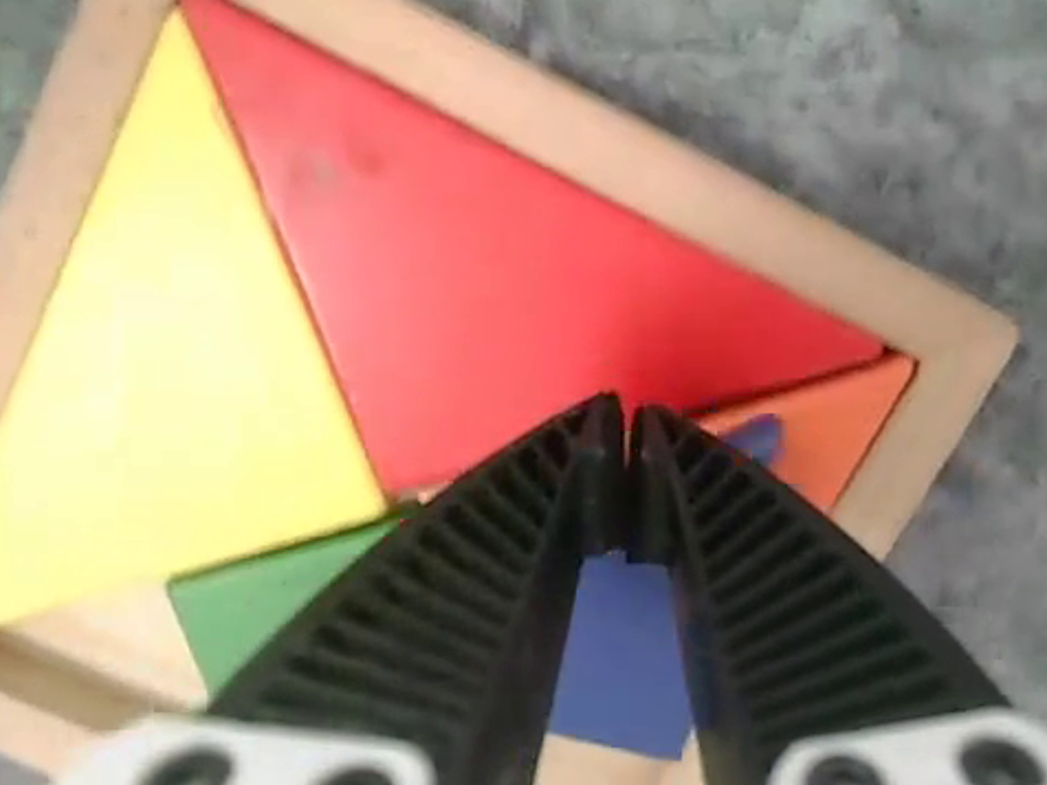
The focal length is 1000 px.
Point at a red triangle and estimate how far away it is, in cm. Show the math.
Position in the image: (485, 293)
Opposite edges: (376, 467), (533, 164)
Apparent size = sqrt((533 - 376)^2 + (467 - 164)^2) = 341 px
Real size ≈ 4.6 cm
Distance = focal length * real size / apparent size = 1000 * 4.6 / 341 = 13.5 cm
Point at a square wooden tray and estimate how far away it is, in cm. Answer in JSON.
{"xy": [62, 678], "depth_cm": 14.7}
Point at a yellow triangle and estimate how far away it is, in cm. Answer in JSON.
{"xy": [177, 436], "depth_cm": 13.1}
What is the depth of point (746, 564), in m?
0.096
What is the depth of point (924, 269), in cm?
13.7
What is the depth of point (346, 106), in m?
0.122
